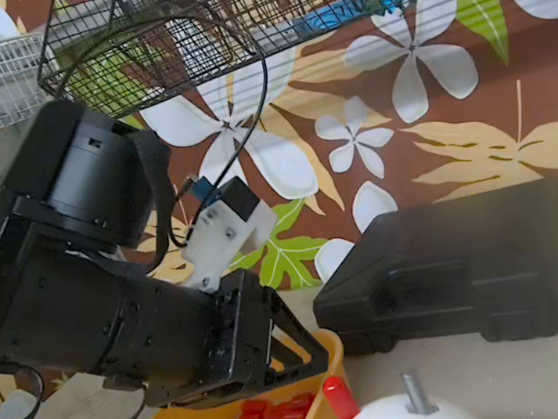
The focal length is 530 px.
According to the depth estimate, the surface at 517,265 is 39.5 centimetres from the camera.
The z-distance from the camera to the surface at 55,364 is 29.8 centimetres.
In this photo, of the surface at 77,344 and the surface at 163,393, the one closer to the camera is the surface at 77,344.
